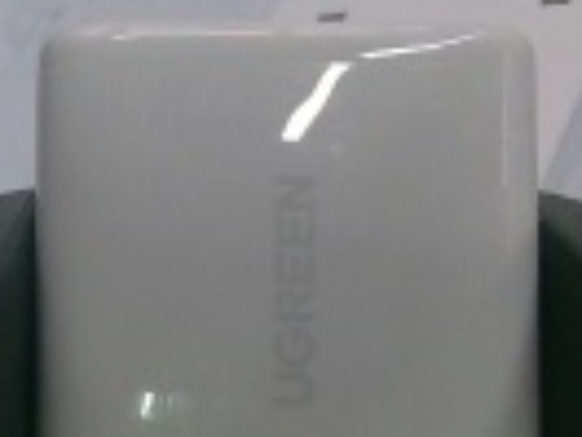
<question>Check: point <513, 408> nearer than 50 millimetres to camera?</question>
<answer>no</answer>
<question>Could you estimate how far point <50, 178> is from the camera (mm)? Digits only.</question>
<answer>95</answer>
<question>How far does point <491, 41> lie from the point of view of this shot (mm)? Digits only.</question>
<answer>100</answer>
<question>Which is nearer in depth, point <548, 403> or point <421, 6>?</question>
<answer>point <548, 403></answer>
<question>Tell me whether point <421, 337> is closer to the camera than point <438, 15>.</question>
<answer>yes</answer>
